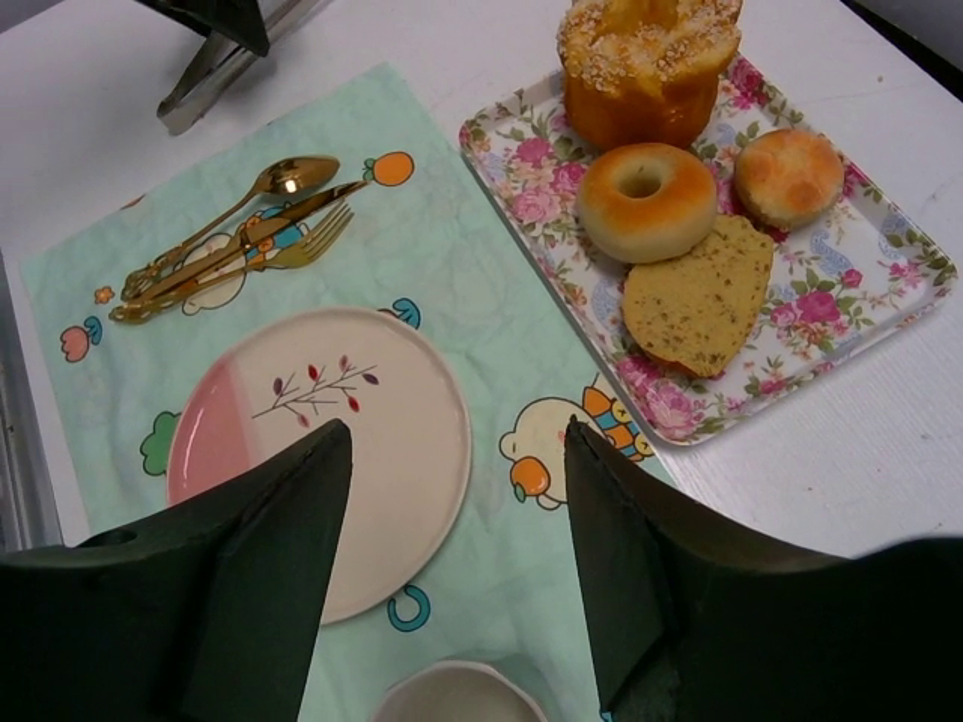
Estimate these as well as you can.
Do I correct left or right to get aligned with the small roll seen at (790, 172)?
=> Right.
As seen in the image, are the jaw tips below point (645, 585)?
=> No.
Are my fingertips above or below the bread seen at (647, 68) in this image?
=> Below.
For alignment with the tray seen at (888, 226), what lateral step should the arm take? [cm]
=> 26.9 cm right.
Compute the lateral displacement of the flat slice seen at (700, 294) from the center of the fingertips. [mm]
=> 140 mm right.
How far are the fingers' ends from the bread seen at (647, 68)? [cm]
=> 30.8 cm.
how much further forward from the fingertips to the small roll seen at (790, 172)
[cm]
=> 24.8 cm.
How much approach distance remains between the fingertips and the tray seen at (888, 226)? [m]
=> 0.232 m.
